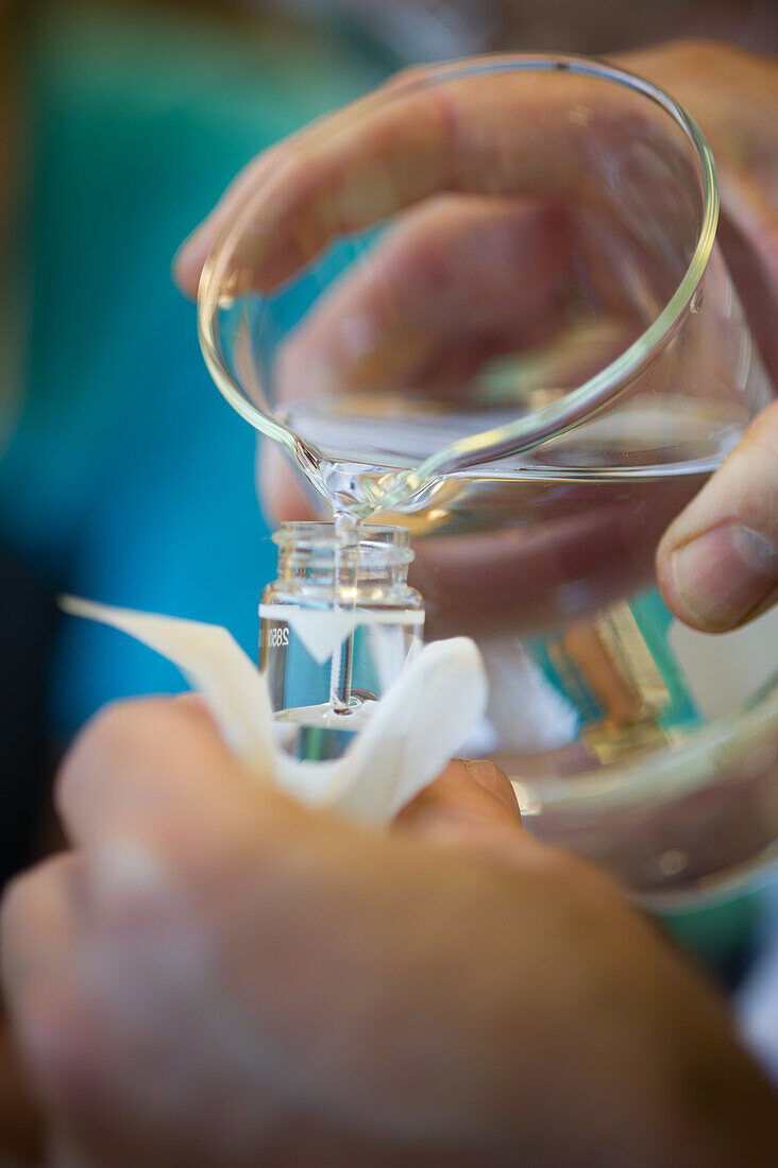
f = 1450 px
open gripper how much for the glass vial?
around 2.4 cm

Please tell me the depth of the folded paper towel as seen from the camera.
around 19.7 cm

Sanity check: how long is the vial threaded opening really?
around 2.1 cm

